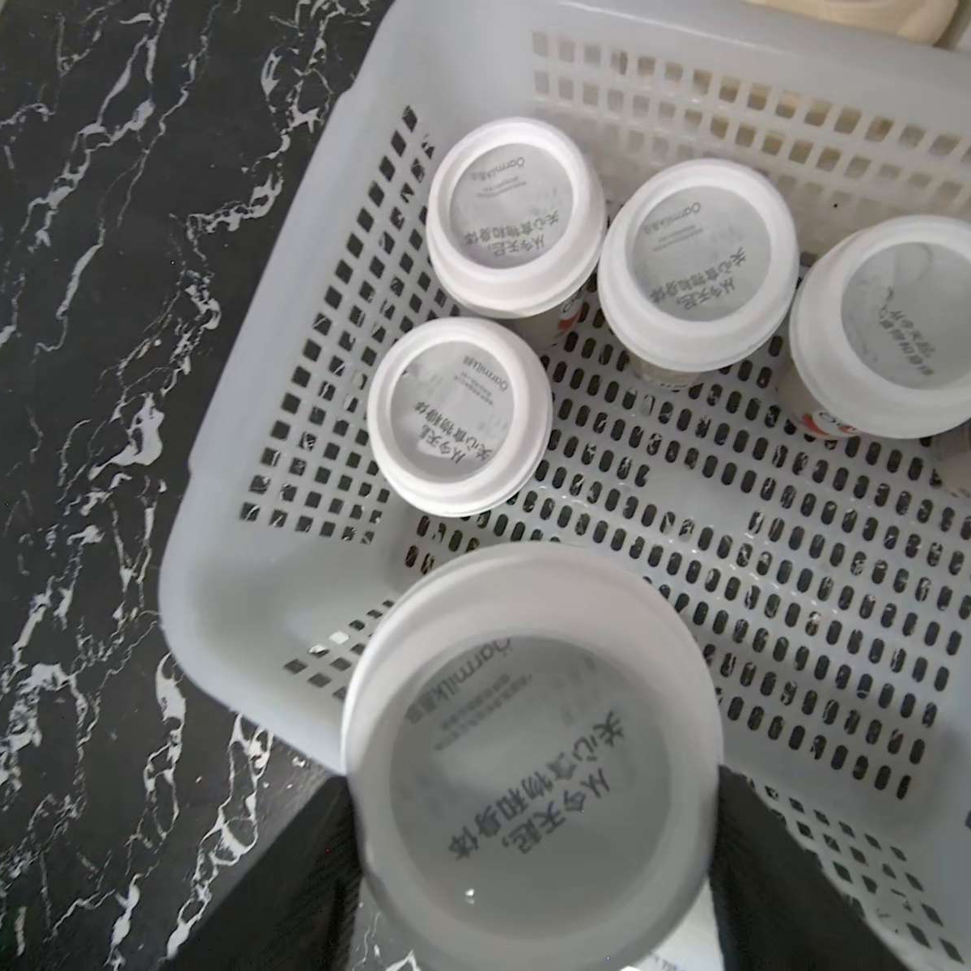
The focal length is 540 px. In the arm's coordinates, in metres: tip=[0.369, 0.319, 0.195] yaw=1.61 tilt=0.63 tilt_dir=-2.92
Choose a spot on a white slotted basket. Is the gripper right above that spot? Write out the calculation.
White slotted basket: at (790, 51)
Spot straight below the gripper: (537, 801)
Gap right in the image ~ 0.076 m
Gap up in the image ~ 0.199 m
Image right, in the arm's axes = (cos(yaw), sin(yaw)) = (cos(1.61), sin(1.61)) = (-0.039, 0.999)
Image up, in the arm's axes = (-sin(yaw), cos(yaw)) = (-0.999, -0.039)
Move = gap right * image right + gap up * image up = 0.076 * (-0.039, 0.999) + 0.199 * (-0.999, -0.039) = (-0.202, 0.068) m
Goal = tip + move = (0.369, 0.319) + (-0.202, 0.068) = (0.167, 0.387) m
Distance to move = sqrt((-0.202)**2 + 0.068**2) = 0.213 m
Lined up (within 0.02 m)? 0.213 >= 0.02, so no
